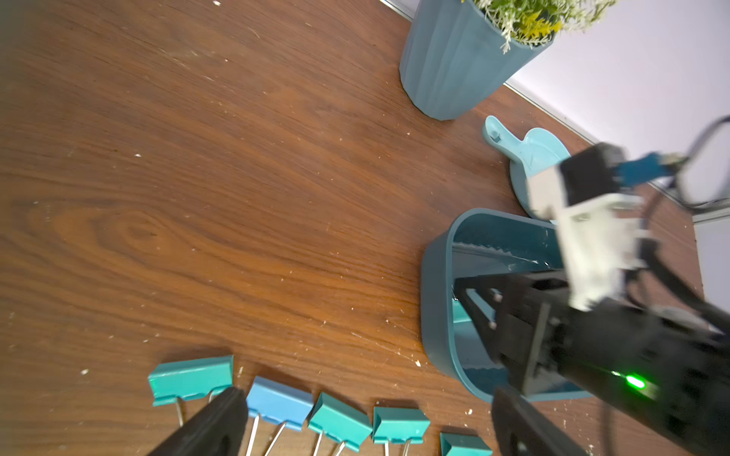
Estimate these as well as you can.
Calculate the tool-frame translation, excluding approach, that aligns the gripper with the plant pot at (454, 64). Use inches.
Right 3.6 inches, up 4.8 inches
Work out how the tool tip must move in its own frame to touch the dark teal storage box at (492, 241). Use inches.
Right 6.2 inches, down 2.2 inches, forward 8.7 inches
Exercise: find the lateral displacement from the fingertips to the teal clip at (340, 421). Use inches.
Left 0.8 inches
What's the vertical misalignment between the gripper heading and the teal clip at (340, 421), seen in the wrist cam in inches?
Down 5.5 inches
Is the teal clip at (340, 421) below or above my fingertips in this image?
Below
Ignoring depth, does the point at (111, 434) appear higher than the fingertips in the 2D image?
No
